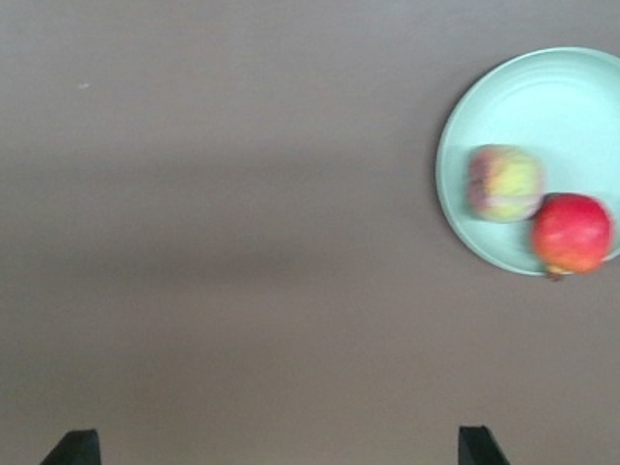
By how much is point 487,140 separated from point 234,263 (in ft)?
0.972

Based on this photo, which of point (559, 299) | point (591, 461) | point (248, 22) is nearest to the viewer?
point (248, 22)

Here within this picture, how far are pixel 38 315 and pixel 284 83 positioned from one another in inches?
15.39

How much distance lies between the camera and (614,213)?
1.967ft

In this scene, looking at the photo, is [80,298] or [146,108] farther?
[80,298]

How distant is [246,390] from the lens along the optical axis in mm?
704

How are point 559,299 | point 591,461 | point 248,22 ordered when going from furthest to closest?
point 591,461 > point 559,299 > point 248,22

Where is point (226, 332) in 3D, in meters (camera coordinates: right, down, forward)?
(-0.094, 0.113, 0.687)

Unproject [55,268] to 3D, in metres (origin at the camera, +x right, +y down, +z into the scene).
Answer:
(-0.287, 0.040, 0.688)

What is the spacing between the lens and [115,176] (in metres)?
0.652

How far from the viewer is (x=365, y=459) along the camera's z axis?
0.712m

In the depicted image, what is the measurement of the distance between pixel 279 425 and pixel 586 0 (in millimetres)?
555

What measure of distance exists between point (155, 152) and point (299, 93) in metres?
0.166

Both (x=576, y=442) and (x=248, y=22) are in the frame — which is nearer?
(x=248, y=22)

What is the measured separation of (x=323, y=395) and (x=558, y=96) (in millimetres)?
408

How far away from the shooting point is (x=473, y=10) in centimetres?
57.3

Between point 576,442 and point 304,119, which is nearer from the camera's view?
point 304,119

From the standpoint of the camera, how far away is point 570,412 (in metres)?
0.672

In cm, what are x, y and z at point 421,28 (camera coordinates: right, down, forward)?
(10.9, -19.8, 58.3)

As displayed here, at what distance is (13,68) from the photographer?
63.2 cm

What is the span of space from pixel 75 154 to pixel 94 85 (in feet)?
0.254

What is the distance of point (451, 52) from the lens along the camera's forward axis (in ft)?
1.923

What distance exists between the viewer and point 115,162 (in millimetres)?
648
